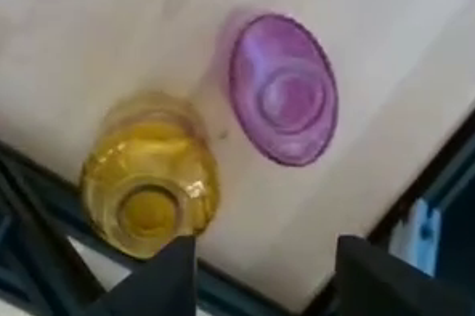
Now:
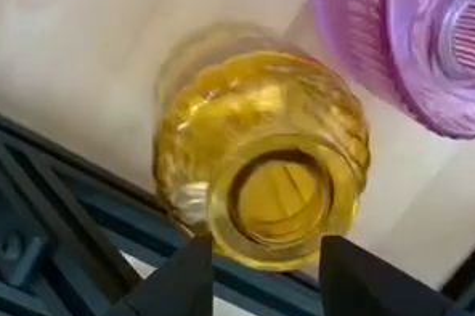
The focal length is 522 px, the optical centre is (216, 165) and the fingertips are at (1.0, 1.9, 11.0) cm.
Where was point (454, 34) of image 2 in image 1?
[275, 103]
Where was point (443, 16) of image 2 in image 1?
[268, 93]
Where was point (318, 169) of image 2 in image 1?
[172, 197]
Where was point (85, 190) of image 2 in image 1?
[47, 191]
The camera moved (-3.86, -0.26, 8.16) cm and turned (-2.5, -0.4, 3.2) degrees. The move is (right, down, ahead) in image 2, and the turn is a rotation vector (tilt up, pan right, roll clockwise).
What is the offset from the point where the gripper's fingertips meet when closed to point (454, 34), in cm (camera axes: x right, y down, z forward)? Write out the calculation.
In image 1: (275, 103)
Lens distortion: small
Corrected for the turn = (275, 103) rotated by (2.5, 0.4, -3.2) degrees = (275, 76)
Parallax in x = 275 - 454 = -179 px
Pixels from centre = 275 - 216 = 59 px
Depth = (focal length * move right - pixels from centre * move ahead) / parallax = (522 * (-3.86) - 59 * 8.16) / (-179) = (-2014.92 - 481.44) / (-179) = -2496.36 / (-179) = 13.9 cm
Right of the camera = (x - centre x) * depth / focal length = (454 - 216) * 13.9 / 522 = 6.3 cm
Down from the camera = (y - centre y) * depth / focal length = (34 - 165) * 13.9 / 522 = -3.5 cm
Offset = (right, down, depth) - fingertips = (6.3, -3.5, 13.9) - (1.0, 1.9, 11.0) = (5.3, -5.4, 2.9) cm
Between the fingers? no
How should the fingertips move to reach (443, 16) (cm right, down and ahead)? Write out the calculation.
In image 1: (268, 93)
Lens distortion: small
Corrected for the turn = (268, 93) rotated by (2.5, 0.4, -3.2) degrees = (267, 67)
Parallax in x = 267 - 443 = -176 px
Pixels from centre = 267 - 216 = 51 px
Depth = (focal length * move right - pixels from centre * move ahead) / parallax = (522 * (-3.86) - 51 * 8.16) / (-176) = (-2014.92 - 416.16) / (-176) = -2431.08 / (-176) = 13.8 cm
Right of the camera = (x - centre x) * depth / focal length = (443 - 216) * 13.8 / 522 = 6.0 cm
Down from the camera = (y - centre y) * depth / focal length = (16 - 165) * 13.8 / 522 = -3.9 cm
Offset = (right, down, depth) - fingertips = (6.0, -3.9, 13.8) - (1.0, 1.9, 11.0) = (5.0, -5.8, 2.8) cm
Between the fingers? no
